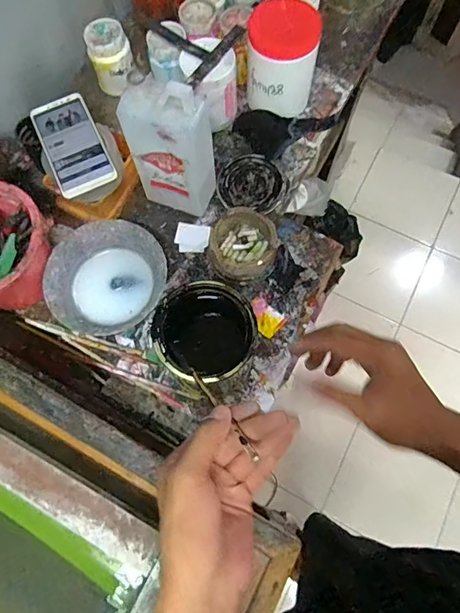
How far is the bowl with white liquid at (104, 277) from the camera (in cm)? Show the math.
Edge pixels: (43, 277), (167, 277)
Real span across the line of sight ~ 16.8 cm
Apparent span = 167 - 43 = 124 px
Focal length ~ 440 px
Depth = focal length * real span / apparent span = 440 * 16.8 / 124 = 59.6 cm
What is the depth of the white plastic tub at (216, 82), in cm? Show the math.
Edge pixels: (195, 40), (234, 119)
Real span across the line of sight ~ 13.6 cm
Apparent span = sqrt((234 - 195)**2 + (119 - 40)**2) = 88 px
Depth = focal length * real span / apparent span = 440 * 13.6 / 88 = 68.0 cm
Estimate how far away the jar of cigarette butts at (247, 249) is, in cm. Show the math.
Edge pixels: (242, 207), (242, 283)
Real span across the line of sight ~ 10.7 cm
Apparent span = 283 - 207 = 76 px
Depth = focal length * real span / apparent span = 440 * 10.7 / 76 = 61.9 cm
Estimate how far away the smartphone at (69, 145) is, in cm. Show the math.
Edge pixels: (48, 103), (91, 193)
Real span across the line of sight ~ 13.5 cm
Apparent span = sqrt((91 - 48)**2 + (193 - 103)**2) = 100 px
Depth = focal length * real span / apparent span = 440 * 13.5 / 100 = 59.4 cm
